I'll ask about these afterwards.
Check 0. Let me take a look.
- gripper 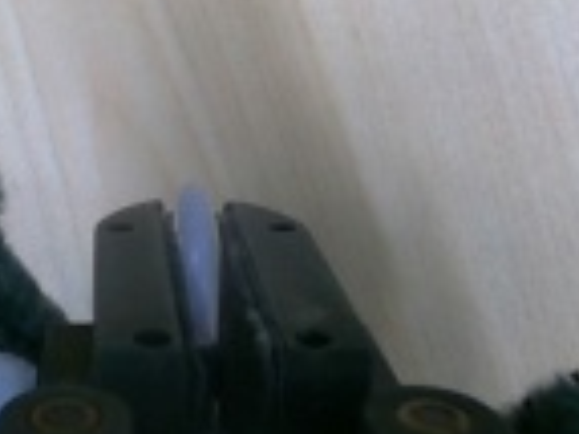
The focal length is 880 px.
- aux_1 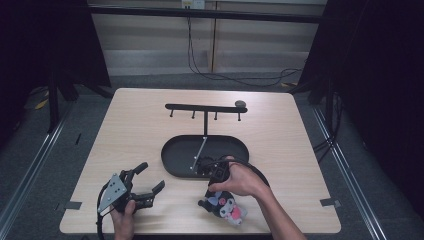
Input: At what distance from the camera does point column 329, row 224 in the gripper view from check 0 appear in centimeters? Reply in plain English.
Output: 15.0 centimetres from the camera.
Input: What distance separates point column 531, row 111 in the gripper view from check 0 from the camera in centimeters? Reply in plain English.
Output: I'd estimate 14.3 centimetres.
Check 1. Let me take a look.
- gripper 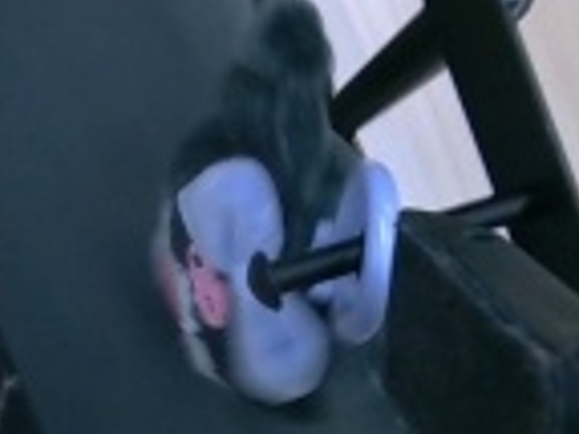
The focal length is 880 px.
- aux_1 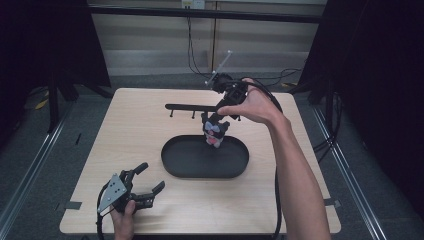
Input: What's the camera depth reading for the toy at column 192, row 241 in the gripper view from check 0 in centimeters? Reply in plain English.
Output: About 11.0 centimetres.
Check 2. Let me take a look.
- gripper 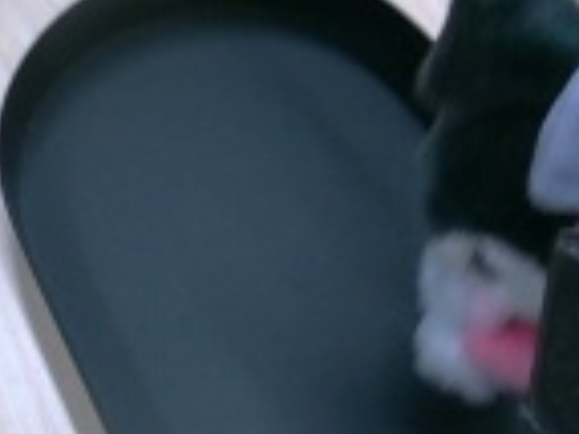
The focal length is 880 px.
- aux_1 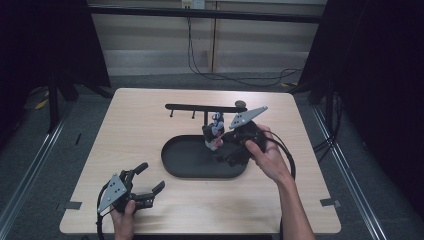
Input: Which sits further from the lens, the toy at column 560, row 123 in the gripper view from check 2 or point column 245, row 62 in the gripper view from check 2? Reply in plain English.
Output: I think point column 245, row 62 in the gripper view from check 2.
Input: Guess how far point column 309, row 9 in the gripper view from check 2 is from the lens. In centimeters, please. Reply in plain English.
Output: Close to 33.6 centimetres.
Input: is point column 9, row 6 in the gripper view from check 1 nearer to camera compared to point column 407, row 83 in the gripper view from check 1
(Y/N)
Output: N
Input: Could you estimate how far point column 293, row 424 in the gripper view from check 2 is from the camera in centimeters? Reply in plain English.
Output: 26.8 centimetres.
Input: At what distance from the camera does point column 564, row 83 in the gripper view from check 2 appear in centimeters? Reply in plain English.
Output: Close to 15.5 centimetres.
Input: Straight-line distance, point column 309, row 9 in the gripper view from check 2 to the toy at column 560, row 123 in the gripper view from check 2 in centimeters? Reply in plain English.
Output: ~19.4 centimetres
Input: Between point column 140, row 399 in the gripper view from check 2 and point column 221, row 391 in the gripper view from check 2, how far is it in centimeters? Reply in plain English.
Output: About 2.5 centimetres.
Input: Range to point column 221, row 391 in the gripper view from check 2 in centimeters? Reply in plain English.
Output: 27.1 centimetres.
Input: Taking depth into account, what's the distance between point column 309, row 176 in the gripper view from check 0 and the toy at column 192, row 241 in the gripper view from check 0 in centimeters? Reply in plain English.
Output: Around 4.3 centimetres.
